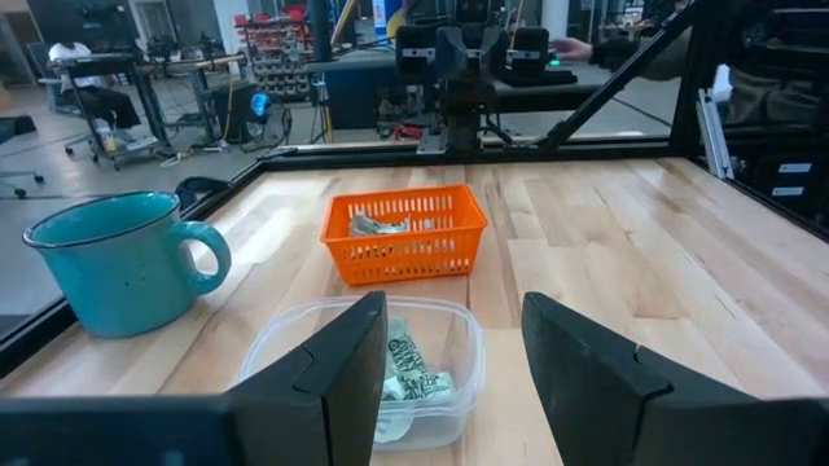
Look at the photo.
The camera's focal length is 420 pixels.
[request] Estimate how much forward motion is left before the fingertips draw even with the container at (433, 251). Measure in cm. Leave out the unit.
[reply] 27.3
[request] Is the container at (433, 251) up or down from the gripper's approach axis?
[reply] down
